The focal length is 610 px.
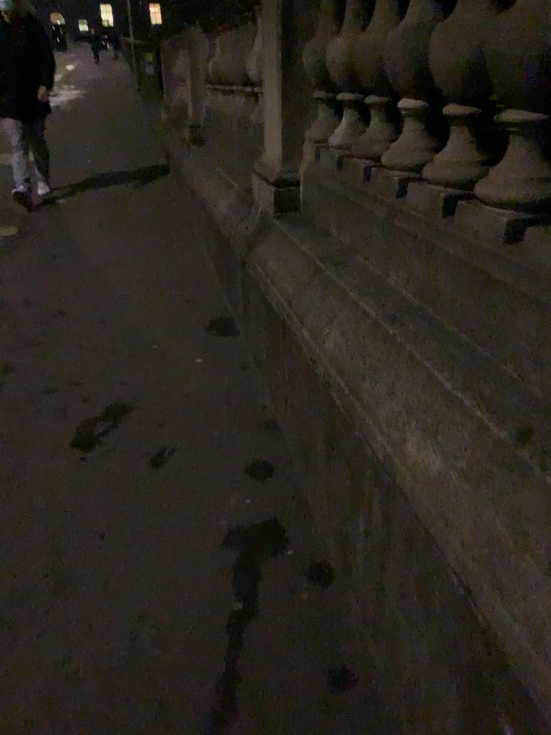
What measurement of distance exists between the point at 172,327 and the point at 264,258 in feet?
3.06

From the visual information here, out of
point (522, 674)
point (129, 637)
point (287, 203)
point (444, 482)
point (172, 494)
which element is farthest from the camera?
point (287, 203)

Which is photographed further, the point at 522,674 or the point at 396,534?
the point at 396,534

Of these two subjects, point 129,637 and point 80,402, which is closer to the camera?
point 129,637

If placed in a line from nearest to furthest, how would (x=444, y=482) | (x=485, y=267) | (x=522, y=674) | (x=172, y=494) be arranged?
(x=522, y=674) < (x=444, y=482) < (x=485, y=267) < (x=172, y=494)

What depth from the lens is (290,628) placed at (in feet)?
4.92

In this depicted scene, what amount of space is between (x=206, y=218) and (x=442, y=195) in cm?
273

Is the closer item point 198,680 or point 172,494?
point 198,680

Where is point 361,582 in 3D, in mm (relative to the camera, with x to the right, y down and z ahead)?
(200, 511, 1392)

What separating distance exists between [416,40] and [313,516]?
1283 mm

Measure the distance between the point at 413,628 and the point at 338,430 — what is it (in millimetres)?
512

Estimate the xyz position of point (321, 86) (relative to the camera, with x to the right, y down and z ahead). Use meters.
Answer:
(0.17, -0.98, 2.18)

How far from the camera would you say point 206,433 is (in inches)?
88.7

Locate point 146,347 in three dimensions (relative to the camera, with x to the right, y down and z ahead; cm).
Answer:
(-61, -6, 288)

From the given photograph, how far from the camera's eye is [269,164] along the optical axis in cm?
242

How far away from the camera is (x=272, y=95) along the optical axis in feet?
7.72

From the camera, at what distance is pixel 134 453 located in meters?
2.16

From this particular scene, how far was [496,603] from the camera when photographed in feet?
2.73

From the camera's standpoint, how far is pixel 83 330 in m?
3.09

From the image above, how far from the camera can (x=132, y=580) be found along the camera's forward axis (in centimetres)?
167

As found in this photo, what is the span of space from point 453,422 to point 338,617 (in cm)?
69

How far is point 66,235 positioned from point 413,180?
11.7 feet

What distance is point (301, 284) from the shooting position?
1.88 m
